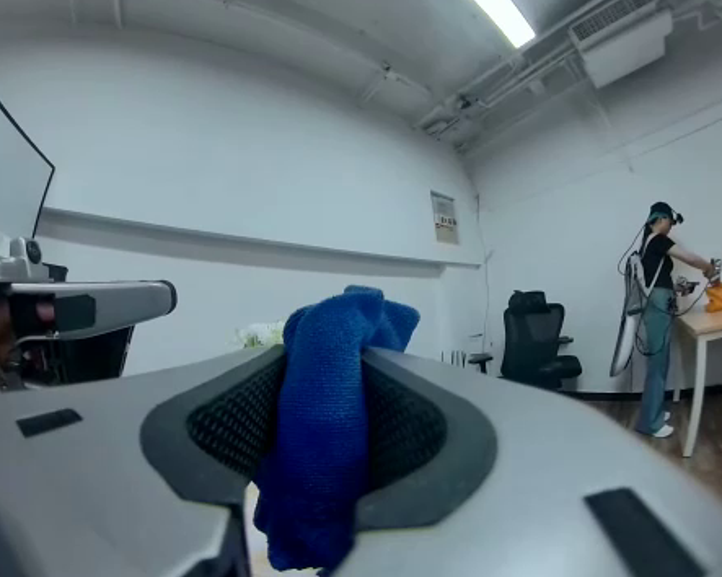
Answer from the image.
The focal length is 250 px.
Can you see whether pixel <478, 328> or pixel <181, 224> is farther from the camera?
[1] pixel <181, 224>
[2] pixel <478, 328>
Answer:
[2] pixel <478, 328>
Can you see whether pixel <258, 180> or pixel <452, 110> is farther from the camera?
[1] pixel <452, 110>
[2] pixel <258, 180>
Answer:
[1] pixel <452, 110>
Depth of pixel <269, 235> from the viewer?
[1] 0.5 meters
[2] 2.2 meters
[3] 1.4 meters
[4] 0.9 meters
Answer:
[3] 1.4 meters
From where this photo was taken, how far away is pixel <274, 284>?
[1] 1.6 meters
[2] 6.8 meters
[3] 14.3 meters
[4] 3.3 meters
Answer:
[1] 1.6 meters
depth of pixel <274, 108>
[1] 2.8 meters
[2] 0.7 meters
[3] 1.4 meters
[4] 5.8 meters
Answer:
[3] 1.4 meters
Please determine how far apart pixel <452, 110> and pixel <181, 224> are.
[1] 1.4 meters
[2] 2.5 meters
Answer:
[2] 2.5 meters
